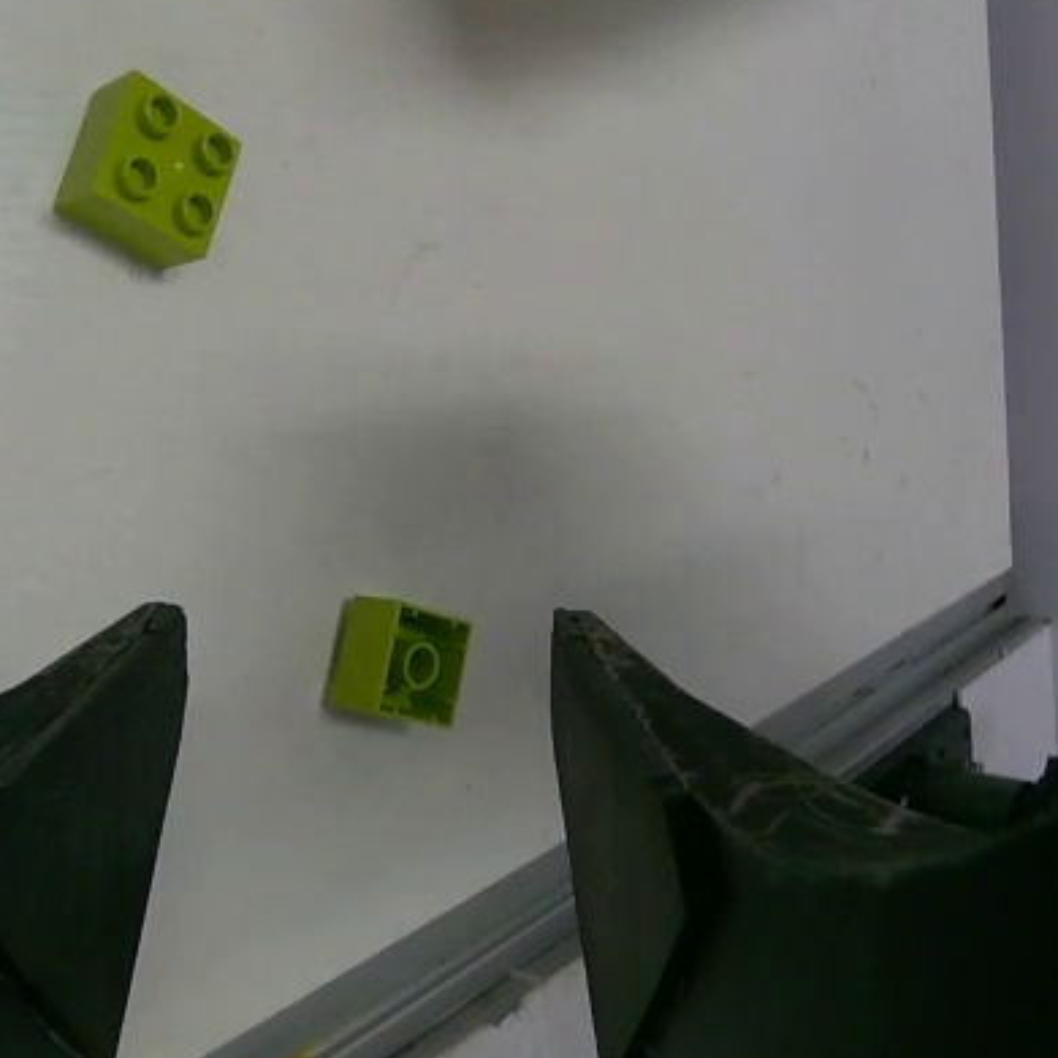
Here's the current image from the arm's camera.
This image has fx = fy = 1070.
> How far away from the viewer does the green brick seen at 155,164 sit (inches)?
9.4
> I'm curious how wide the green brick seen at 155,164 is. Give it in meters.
0.035
